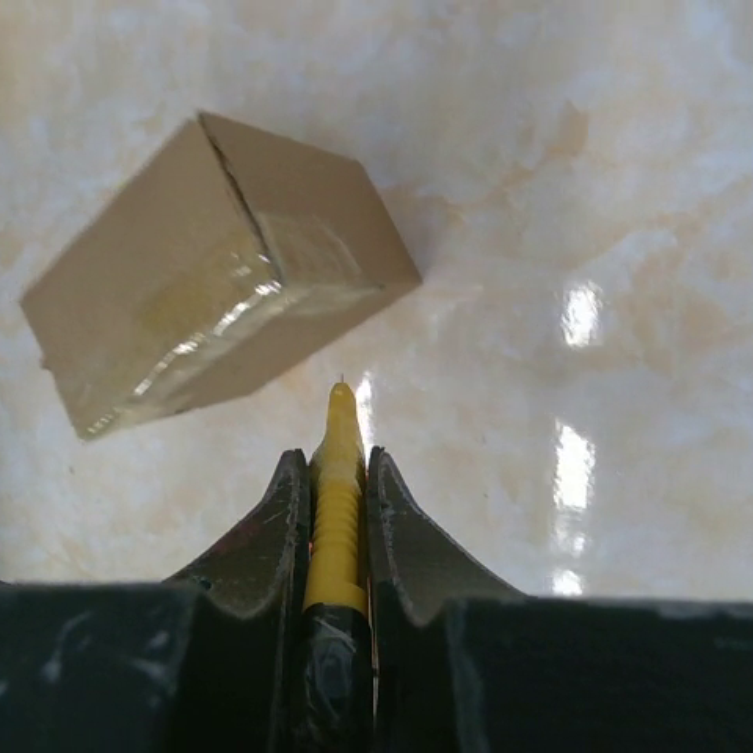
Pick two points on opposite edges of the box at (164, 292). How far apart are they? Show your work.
True size ≈ 14.5 cm
Edge pixels: (47, 368), (359, 166)
Size in the image = √((359 - 47)² + (368 - 166)²) = 372 px
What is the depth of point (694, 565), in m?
0.227
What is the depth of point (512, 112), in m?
0.236
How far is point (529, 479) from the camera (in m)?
0.252
